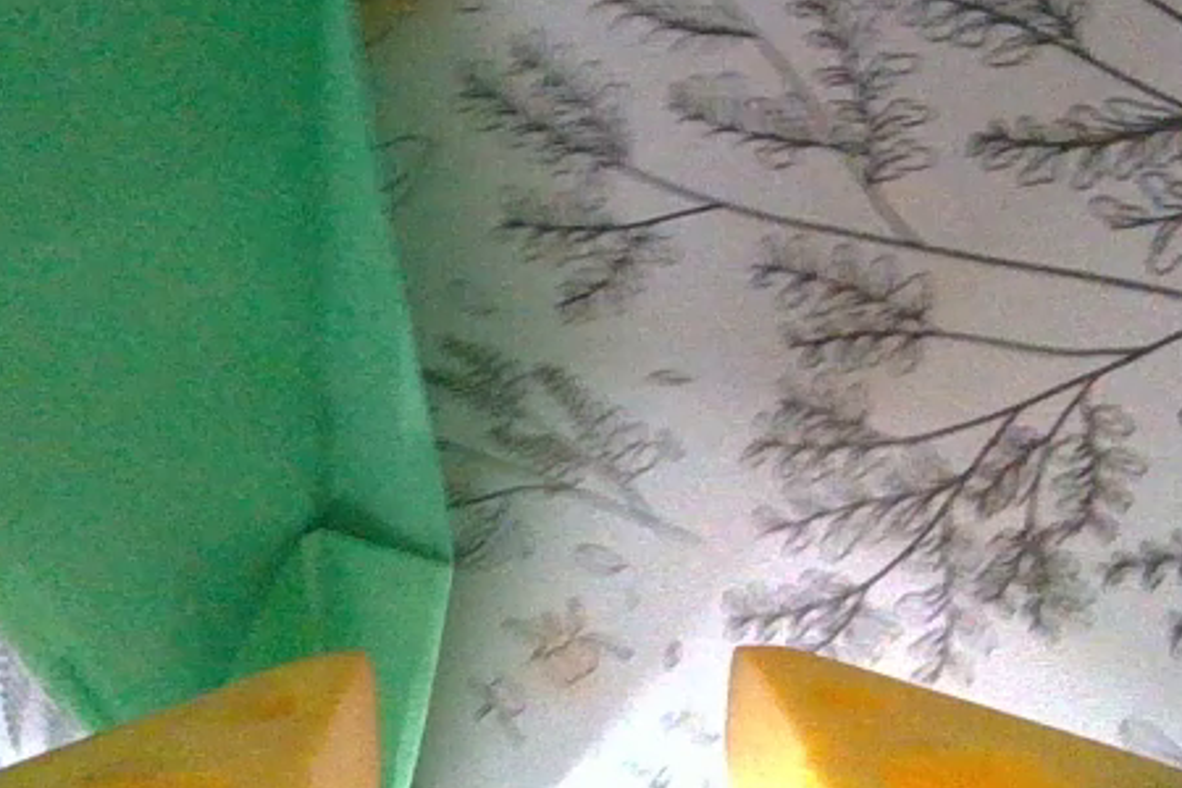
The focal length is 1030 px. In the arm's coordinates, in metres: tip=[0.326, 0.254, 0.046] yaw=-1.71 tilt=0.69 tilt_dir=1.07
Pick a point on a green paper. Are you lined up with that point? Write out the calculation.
Green paper: pixel (35, 111)
Spot straight below the gripper: (723, 566)
Gap right in the image ~ -0.067 m
Gap up in the image ~ 0.053 m
Image right, in the arm's axes = (cos(yaw), sin(yaw)) = (cos(-1.71), sin(-1.71)) = (-0.139, -0.990)
Image up, in the arm's axes = (-sin(yaw), cos(yaw)) = (0.990, -0.139)
Move = gap right * image right + gap up * image up = -0.067 * (-0.139, -0.990) + 0.053 * (0.990, -0.139) = (0.062, 0.059) m
New position = tip + move = (0.326, 0.254) + (0.062, 0.059) = (0.388, 0.313) m
Distance to move = sqrt(0.062**2 + 0.059**2) = 0.086 m
Lined up (within 0.02 m)? 0.086 >= 0.02, so no
